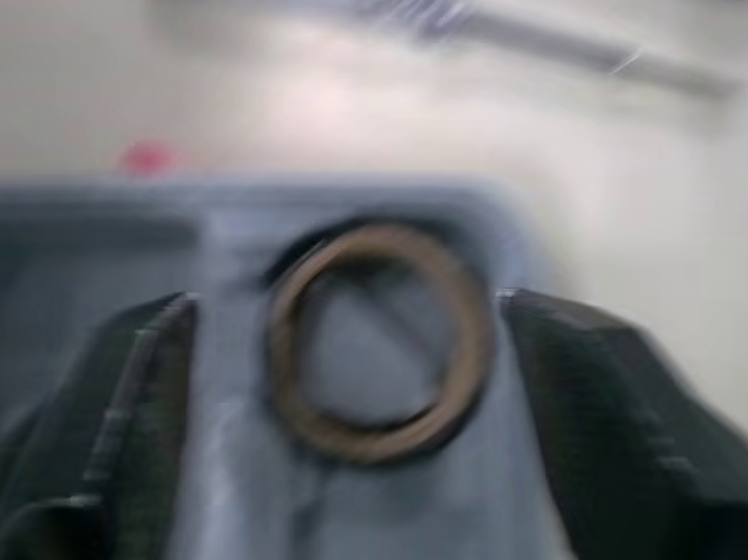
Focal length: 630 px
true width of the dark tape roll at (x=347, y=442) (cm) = 4
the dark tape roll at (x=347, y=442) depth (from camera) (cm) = 11
